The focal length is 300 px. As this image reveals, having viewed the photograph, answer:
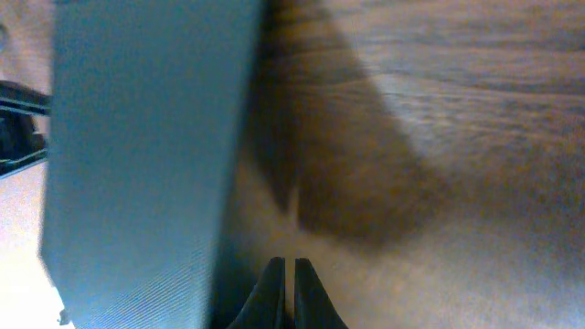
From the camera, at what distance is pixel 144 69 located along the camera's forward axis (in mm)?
136

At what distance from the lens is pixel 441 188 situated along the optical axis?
68 mm

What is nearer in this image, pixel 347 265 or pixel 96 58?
pixel 347 265

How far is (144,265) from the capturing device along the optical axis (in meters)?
0.141

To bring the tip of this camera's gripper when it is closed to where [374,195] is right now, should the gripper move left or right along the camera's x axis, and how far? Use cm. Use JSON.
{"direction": "right", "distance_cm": 2.4}

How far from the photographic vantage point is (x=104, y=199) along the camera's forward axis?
16.4 cm

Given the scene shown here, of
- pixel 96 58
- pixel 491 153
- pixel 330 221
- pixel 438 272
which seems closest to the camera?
pixel 491 153

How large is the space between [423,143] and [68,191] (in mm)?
220

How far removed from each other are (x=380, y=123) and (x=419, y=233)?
3.1 centimetres

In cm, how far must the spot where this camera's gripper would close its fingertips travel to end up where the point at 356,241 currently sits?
2.4

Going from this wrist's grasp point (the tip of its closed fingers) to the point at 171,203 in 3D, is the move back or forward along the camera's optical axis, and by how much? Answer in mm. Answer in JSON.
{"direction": "forward", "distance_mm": 35}

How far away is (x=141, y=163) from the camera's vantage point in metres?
0.143

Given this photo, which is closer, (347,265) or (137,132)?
(347,265)

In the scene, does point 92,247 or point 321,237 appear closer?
point 321,237

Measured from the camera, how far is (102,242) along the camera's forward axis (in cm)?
16.6

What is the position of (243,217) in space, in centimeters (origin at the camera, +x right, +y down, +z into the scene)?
(-2.2, 2.6, 14.2)

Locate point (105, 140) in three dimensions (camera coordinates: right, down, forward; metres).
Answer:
(-0.102, -0.013, 0.163)

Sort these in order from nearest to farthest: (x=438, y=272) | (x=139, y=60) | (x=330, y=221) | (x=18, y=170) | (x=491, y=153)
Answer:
1. (x=491, y=153)
2. (x=438, y=272)
3. (x=330, y=221)
4. (x=139, y=60)
5. (x=18, y=170)

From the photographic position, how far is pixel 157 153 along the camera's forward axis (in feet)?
0.444

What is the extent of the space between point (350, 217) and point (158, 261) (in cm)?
9.4

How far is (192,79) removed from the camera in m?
0.118

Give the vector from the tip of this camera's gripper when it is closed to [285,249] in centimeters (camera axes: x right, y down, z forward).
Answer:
(-0.2, 0.3, 3.4)

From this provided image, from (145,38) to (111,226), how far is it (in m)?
0.099

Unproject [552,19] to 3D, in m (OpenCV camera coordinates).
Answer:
(0.040, -0.022, 0.045)

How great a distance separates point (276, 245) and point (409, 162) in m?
0.080

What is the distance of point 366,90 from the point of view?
71mm

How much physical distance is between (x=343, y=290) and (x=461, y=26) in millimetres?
96
